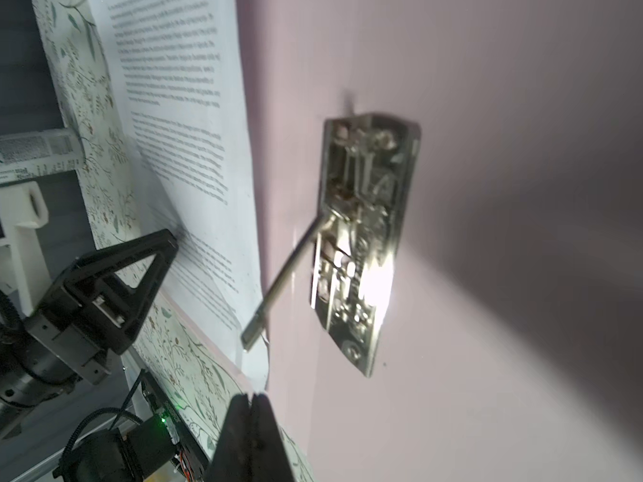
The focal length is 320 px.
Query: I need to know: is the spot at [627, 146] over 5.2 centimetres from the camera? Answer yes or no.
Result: yes
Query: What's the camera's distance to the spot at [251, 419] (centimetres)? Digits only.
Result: 8.0
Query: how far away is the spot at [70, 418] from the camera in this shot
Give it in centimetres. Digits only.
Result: 62.3
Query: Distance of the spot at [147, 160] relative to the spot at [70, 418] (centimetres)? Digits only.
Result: 70.1
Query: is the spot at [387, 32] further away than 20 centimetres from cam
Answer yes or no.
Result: no
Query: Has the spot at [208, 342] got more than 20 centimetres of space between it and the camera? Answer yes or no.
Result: yes
